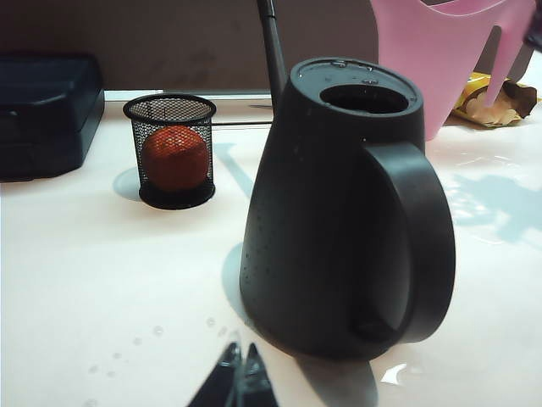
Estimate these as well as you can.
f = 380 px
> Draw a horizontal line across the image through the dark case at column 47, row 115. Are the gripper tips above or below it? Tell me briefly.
In the image, the gripper tips are below the dark case at column 47, row 115.
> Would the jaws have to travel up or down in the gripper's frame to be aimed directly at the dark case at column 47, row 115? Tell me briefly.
Move the gripper down.
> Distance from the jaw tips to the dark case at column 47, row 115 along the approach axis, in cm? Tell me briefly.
Around 34.0 cm to go.
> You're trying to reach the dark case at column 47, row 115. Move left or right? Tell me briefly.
The dark case at column 47, row 115? left.
